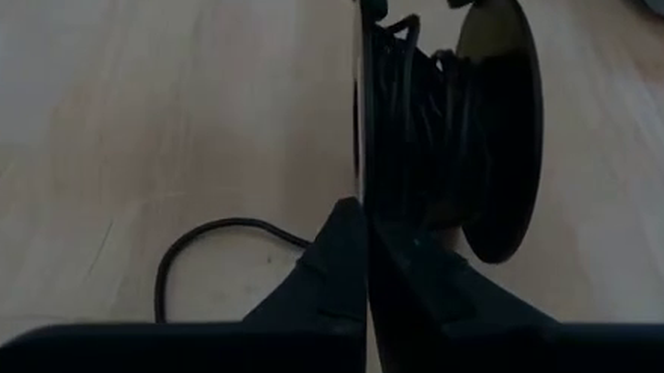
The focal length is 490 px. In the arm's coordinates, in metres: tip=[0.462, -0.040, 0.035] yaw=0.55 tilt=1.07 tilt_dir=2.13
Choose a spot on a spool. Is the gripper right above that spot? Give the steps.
Spool: at (451, 121)
Going straight down, the gripper lands at: (358, 287)
Gap right in the picture: about 0.021 m
Gap up in the picture: about 0.020 m
Picture right, in the arm's axes = (cos(yaw), sin(yaw)) = (cos(0.55), sin(0.55)) = (0.853, 0.523)
Picture up, in the arm's axes = (-sin(yaw), cos(yaw)) = (-0.523, 0.853)
Move = gap right * picture right + gap up * picture up = 0.021 * (0.853, 0.523) + 0.020 * (-0.523, 0.853) = (0.007, 0.028) m
Target = tip + move = (0.462, -0.040) + (0.007, 0.028) = (0.469, -0.012) m
Distance to move = sqrt(0.007^2 + 0.028^2) = 0.029 m
Lined up (within 0.02 m)? 0.029 >= 0.02, so no
